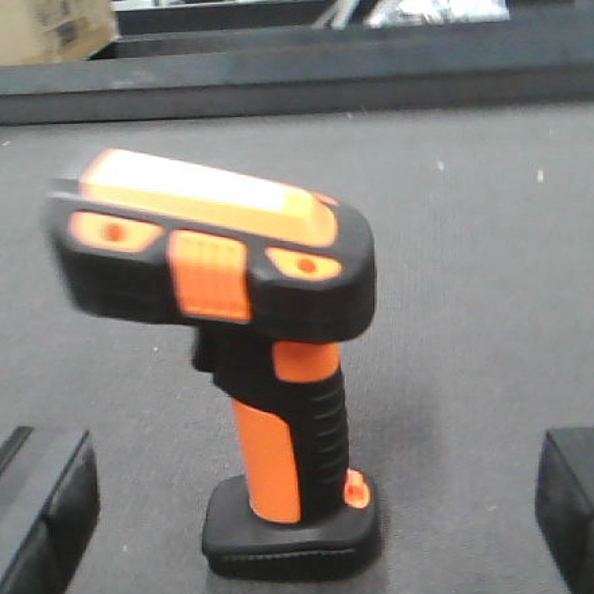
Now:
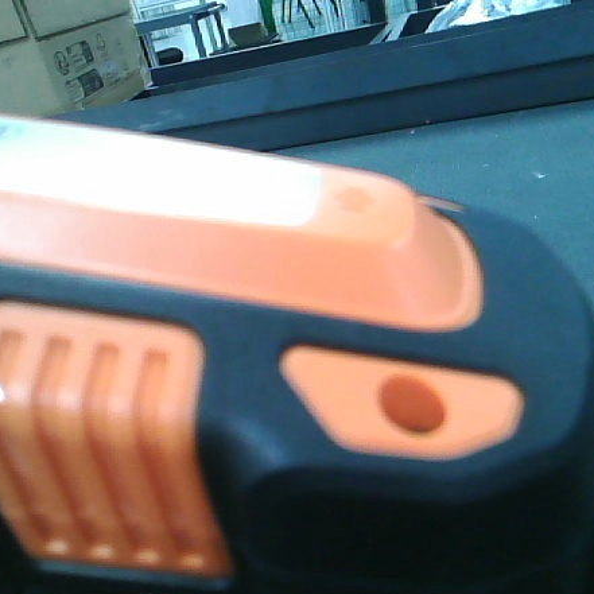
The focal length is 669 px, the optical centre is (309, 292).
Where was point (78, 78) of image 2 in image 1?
[56, 29]
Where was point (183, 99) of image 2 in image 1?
[156, 63]
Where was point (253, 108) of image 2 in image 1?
[217, 79]
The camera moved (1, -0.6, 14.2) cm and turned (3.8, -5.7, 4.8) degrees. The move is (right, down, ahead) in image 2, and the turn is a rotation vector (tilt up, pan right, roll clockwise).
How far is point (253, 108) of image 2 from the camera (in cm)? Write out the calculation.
In image 1: (217, 79)
Lens distortion: small
Corrected for the turn = (217, 79) rotated by (-3.8, 5.7, -4.8) degrees = (270, 134)
Disparity in y = 134 - 108 = 26 px
Pixels from centre = 134 - 292 = -158 px
Depth = (focal length * move down - pixels from centre * move ahead) / disparity = (669 * (-0.6) - (-158) * 14.2) / 26 = (-401.4 - (-2243.6)) / 26 = 1842.2 / 26 = 70.9 cm
